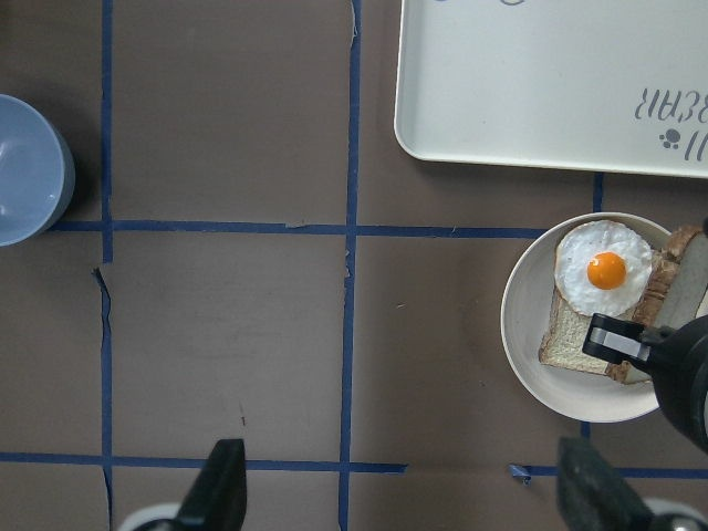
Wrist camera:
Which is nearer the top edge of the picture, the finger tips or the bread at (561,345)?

the bread at (561,345)

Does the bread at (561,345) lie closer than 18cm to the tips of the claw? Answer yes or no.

no

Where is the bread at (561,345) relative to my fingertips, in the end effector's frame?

right 18.4cm / down 5.3cm / forward 32.8cm

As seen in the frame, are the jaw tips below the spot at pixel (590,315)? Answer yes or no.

yes

